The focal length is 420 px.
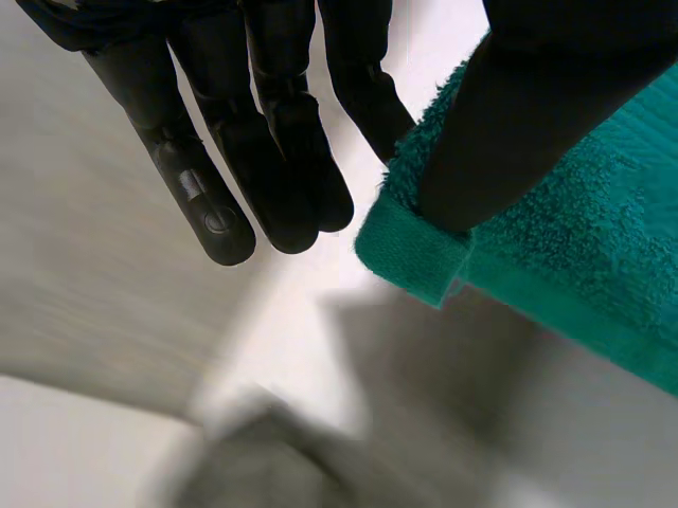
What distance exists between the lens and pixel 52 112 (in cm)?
51.0

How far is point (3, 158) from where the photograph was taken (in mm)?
498

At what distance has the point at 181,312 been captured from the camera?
633 mm

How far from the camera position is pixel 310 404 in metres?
0.455

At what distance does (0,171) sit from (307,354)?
17.06 inches

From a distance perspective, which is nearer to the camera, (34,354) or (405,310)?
(405,310)

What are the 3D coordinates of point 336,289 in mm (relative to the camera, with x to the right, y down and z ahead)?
(-4, 40, 519)

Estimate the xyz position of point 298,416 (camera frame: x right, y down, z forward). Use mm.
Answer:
(-46, 175, 457)

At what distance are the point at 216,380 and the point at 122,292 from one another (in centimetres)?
19.3

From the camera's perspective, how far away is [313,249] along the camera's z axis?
0.605 m

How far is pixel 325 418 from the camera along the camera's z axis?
42.6 cm

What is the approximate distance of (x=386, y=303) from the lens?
1.460 ft

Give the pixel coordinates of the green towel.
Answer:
(572,255)

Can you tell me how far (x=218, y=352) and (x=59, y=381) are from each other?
0.715 ft

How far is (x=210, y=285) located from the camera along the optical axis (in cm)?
64.3

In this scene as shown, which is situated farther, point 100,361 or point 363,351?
point 100,361

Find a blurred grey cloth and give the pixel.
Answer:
[266, 456]

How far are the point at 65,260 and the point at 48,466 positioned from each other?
25.0 cm
